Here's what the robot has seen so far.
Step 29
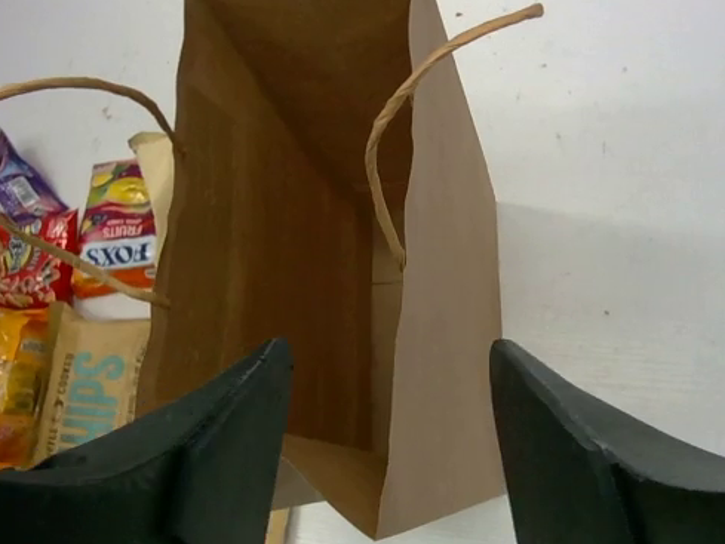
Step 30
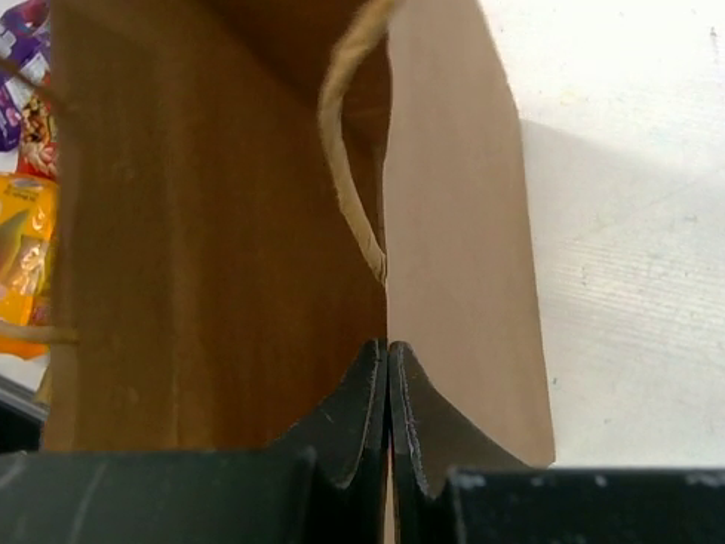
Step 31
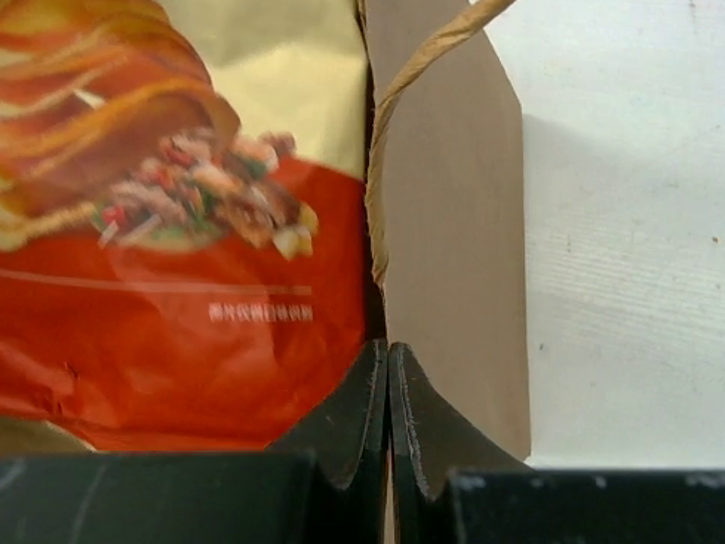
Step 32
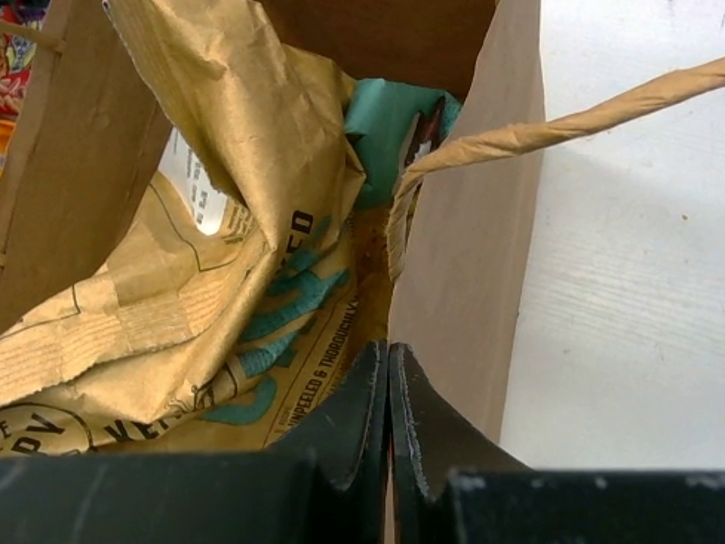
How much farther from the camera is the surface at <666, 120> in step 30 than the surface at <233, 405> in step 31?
225 millimetres
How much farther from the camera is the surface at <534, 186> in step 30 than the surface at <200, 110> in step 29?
151 millimetres
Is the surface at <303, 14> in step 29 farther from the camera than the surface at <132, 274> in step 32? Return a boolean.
True
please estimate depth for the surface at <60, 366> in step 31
188 millimetres
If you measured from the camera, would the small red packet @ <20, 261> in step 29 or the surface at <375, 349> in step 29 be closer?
The surface at <375, 349> in step 29
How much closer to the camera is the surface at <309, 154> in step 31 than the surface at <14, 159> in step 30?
486 millimetres
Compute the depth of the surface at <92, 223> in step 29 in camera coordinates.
637 millimetres
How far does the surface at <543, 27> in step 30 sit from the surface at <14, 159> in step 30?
570 millimetres
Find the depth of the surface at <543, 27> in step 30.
451 millimetres
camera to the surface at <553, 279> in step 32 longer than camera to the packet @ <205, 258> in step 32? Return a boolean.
True
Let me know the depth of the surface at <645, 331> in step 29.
466 millimetres
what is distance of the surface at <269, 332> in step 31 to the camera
180 millimetres
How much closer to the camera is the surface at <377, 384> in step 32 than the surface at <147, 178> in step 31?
64 millimetres
